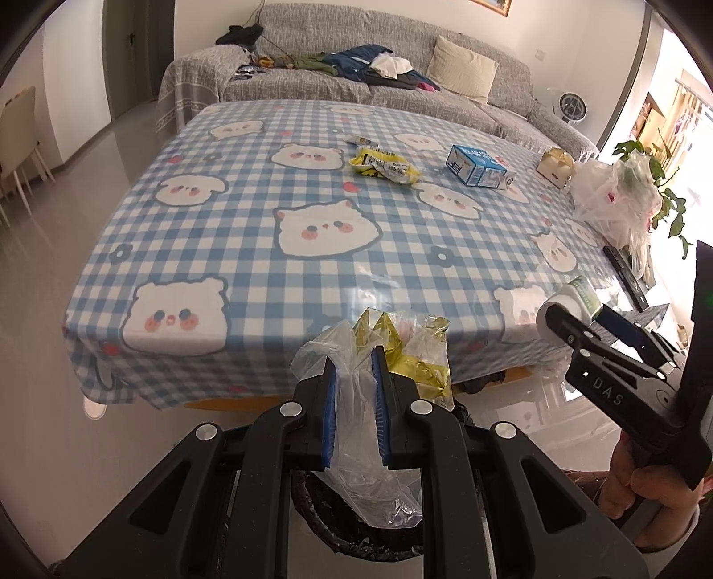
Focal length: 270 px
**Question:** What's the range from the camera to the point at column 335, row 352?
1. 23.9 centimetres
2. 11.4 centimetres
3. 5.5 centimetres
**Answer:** 2

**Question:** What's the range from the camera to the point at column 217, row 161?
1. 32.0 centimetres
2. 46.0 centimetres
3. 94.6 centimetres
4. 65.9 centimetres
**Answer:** 1

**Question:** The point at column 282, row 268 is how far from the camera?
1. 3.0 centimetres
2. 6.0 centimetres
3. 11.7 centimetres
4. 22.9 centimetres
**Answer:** 4

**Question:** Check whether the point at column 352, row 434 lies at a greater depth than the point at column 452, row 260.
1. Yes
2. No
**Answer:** 2

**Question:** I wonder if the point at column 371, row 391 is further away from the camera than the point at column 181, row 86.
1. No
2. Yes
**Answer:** 1

